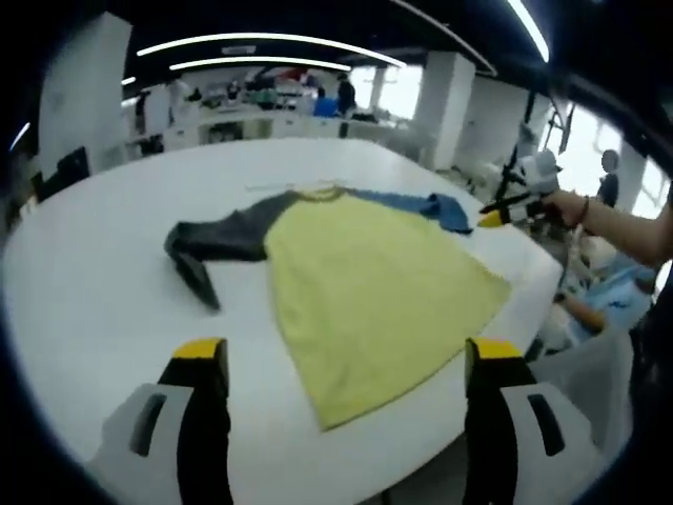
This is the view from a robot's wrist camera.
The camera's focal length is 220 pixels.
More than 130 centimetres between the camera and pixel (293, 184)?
No.

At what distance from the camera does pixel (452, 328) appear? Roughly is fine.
26 centimetres.

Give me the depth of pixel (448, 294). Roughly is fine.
31 centimetres.

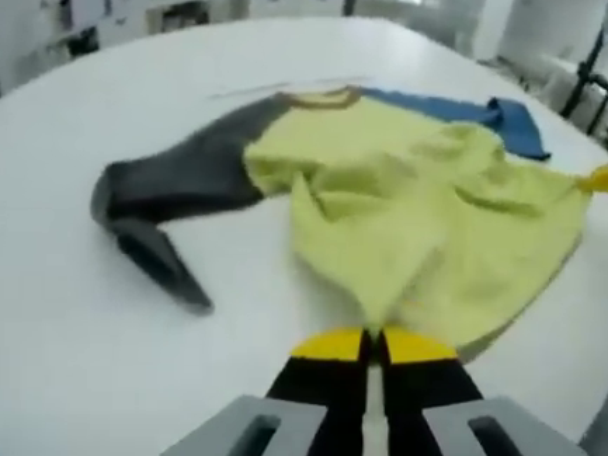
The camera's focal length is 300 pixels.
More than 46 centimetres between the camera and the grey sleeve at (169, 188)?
No.

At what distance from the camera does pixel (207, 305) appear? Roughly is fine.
20 centimetres.

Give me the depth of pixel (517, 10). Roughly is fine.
273 centimetres.

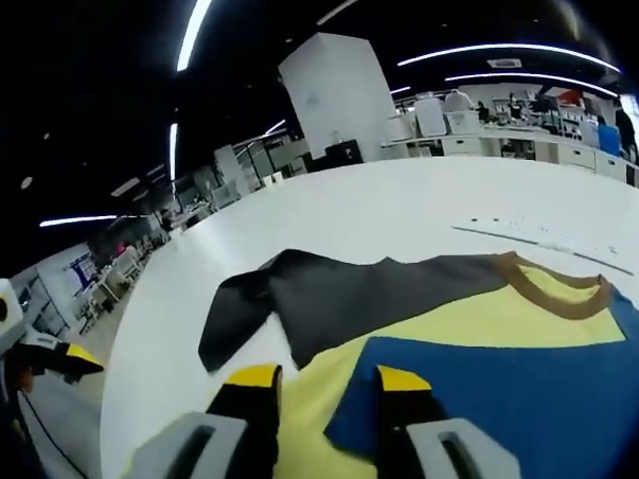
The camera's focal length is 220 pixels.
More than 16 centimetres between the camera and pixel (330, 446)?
No.

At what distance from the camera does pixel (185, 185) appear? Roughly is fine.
475 centimetres.

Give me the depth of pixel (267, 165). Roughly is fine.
577 centimetres.

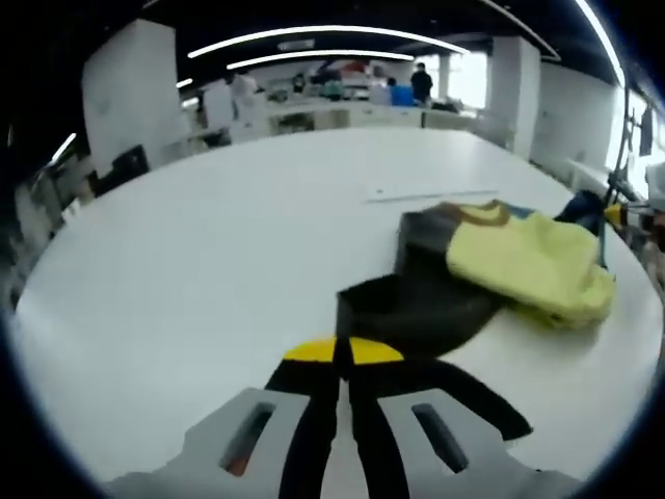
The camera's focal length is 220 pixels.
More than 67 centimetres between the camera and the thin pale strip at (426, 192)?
No.

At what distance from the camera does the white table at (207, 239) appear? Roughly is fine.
27 centimetres.

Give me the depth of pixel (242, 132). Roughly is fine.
168 centimetres.

